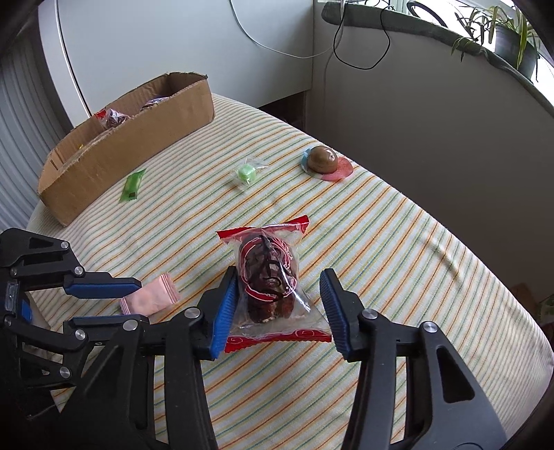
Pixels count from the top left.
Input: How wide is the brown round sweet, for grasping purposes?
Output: Approximately 29 millimeters
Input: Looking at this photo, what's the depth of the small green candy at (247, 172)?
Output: Approximately 178 millimeters
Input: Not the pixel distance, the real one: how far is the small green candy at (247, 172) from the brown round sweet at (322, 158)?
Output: Approximately 67 millimeters
